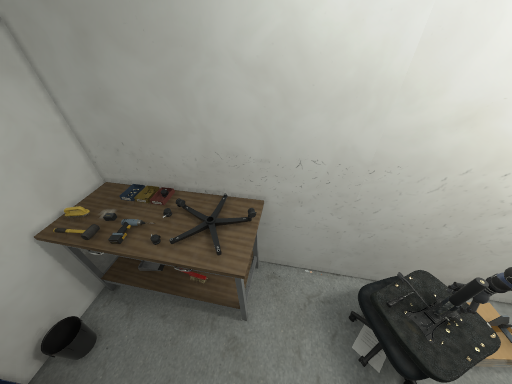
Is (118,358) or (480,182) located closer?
(480,182)

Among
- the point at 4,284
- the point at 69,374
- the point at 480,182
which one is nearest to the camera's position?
the point at 480,182

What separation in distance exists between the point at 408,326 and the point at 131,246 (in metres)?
1.770

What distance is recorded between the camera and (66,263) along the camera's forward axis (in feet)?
5.316

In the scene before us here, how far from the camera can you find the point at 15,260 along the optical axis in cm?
130.9

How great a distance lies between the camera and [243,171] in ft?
4.813

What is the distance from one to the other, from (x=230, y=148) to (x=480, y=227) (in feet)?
5.909

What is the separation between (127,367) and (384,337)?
1.843 m

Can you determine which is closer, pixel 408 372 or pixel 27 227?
pixel 408 372

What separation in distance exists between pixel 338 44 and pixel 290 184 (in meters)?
0.837

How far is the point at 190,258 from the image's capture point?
120.3 centimetres

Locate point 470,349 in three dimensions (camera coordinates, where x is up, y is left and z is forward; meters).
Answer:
(-0.864, -1.176, 1.087)

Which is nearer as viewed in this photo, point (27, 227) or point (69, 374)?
point (27, 227)

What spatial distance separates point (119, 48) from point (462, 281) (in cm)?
308.4

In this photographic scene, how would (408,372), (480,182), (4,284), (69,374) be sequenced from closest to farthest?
(408,372) < (480,182) < (4,284) < (69,374)

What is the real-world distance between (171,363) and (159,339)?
0.705ft

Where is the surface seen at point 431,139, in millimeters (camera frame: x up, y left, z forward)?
(286, -956, 1080)

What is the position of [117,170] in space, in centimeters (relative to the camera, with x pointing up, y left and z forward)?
(18.8, 121.0, 173.2)

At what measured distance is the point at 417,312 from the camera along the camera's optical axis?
122.7 cm

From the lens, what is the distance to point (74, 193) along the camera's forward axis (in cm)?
162.2

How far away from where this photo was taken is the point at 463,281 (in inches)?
68.20

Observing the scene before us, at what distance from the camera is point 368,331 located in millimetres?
1649

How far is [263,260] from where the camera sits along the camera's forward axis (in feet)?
7.085
